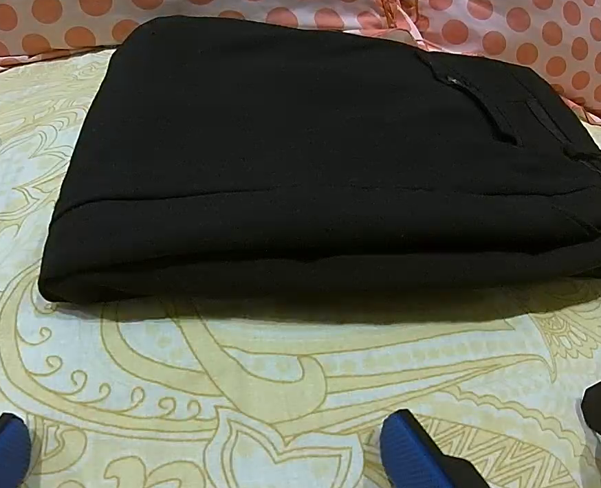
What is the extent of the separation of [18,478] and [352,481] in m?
0.09

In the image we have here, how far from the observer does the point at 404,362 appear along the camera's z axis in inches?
5.17

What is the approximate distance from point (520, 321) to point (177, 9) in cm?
33.5

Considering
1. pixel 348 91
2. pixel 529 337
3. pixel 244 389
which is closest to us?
pixel 244 389

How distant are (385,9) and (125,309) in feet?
1.24

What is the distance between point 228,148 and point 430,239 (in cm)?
8.3

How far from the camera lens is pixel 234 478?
0.10 metres

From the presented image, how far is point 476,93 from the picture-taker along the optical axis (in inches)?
9.75

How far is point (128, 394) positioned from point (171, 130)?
10.8 cm

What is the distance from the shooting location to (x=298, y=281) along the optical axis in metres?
0.13

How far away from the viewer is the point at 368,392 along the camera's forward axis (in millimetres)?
121

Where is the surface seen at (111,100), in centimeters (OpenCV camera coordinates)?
(-8.4, -7.0, 17.6)

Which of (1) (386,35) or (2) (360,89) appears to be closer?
(2) (360,89)

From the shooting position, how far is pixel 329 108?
0.20 m

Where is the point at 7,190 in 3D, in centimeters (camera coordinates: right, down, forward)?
(-13.5, -3.0, 16.4)

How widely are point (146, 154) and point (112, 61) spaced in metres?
0.10

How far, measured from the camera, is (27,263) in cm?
13.3

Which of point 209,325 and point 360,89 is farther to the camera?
point 360,89

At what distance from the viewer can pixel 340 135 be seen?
0.604 feet

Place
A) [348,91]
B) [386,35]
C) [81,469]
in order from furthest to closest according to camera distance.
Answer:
[386,35], [348,91], [81,469]

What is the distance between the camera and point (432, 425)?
11.6 centimetres

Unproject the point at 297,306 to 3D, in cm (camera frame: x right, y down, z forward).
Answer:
(-0.1, 2.1, 14.0)

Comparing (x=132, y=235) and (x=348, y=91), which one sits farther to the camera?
(x=348, y=91)
